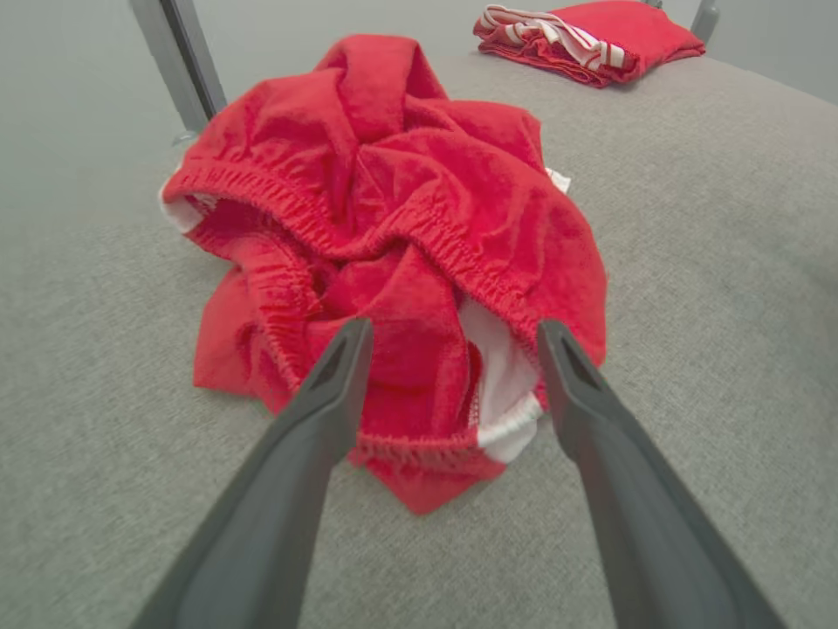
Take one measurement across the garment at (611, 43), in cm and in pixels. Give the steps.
Actual span ≈ 23.5 cm
Edge pixels: (479, 48), (699, 40)
Span in the image = √((699 − 479)² + (48 − 40)²) = 220 px
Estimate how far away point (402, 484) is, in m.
0.138
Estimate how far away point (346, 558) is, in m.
0.138
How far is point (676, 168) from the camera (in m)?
0.289
